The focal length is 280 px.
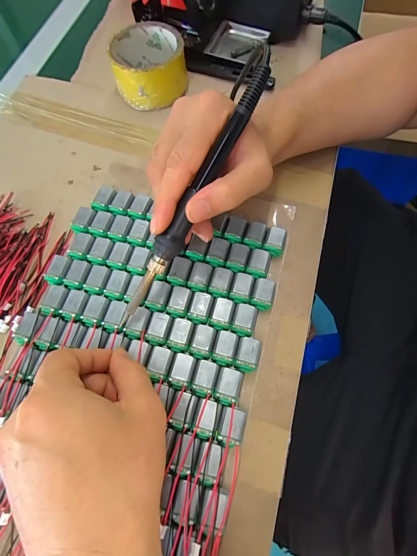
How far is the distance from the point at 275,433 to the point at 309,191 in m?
0.234

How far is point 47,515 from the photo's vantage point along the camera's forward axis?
128mm

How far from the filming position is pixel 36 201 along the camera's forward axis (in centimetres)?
30.3

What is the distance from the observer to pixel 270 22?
354 mm

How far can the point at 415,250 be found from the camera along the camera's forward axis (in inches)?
16.40

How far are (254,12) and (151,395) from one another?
0.446 meters

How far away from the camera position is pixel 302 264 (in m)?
0.273

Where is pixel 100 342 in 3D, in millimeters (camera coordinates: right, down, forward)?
(-89, 53, 238)

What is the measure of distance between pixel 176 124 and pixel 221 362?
0.603 feet

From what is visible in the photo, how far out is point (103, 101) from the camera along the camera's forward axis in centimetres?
35.1

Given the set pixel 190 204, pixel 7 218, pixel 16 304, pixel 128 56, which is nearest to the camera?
pixel 190 204

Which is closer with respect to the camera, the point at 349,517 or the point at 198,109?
the point at 198,109

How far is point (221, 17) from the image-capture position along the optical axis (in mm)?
367

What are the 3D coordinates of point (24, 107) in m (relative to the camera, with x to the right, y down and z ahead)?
(-0.225, -0.210, 0.349)

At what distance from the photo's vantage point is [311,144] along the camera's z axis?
275 millimetres

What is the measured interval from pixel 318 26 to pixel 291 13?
47 mm

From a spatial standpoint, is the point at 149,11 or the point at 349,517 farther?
the point at 149,11

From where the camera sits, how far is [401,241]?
42.3 cm

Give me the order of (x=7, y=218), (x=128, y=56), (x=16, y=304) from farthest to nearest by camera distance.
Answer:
(x=128, y=56) → (x=7, y=218) → (x=16, y=304)

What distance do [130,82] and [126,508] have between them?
1.223 feet

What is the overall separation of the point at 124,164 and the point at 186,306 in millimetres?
183

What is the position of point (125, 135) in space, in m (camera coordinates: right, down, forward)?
(-0.097, -0.167, 0.332)
